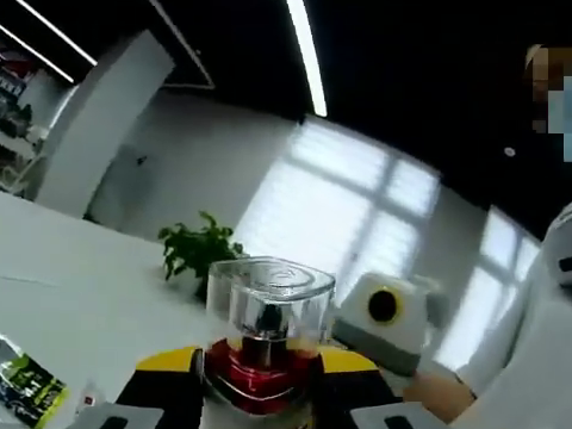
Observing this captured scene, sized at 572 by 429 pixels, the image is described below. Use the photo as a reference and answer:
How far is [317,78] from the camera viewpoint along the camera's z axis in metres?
2.03

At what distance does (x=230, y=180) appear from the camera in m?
2.84

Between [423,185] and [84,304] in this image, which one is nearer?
[84,304]

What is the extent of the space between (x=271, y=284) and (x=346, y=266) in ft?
8.03

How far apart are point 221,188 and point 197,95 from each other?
1.68 metres

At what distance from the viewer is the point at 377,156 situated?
267.4 cm

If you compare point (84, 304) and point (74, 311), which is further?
point (84, 304)

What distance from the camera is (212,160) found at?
2.94m

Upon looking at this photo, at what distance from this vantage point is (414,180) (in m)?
2.52

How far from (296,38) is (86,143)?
2394 millimetres

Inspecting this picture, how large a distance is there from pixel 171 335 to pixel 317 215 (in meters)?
2.14

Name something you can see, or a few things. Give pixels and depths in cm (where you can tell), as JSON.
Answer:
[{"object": "potted plant", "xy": [204, 248], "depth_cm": 96.5}, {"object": "green-and-black sachet", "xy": [20, 378]}, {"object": "white table", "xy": [0, 277]}]

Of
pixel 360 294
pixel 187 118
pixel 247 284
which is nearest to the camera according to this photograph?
pixel 247 284

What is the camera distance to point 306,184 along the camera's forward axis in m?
2.71

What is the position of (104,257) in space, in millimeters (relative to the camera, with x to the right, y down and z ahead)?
(-681, 154, 765)

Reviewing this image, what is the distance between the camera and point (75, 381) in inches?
8.78

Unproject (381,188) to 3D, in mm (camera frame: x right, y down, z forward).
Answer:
(1028, -283, 2565)

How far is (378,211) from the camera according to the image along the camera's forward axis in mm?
2506
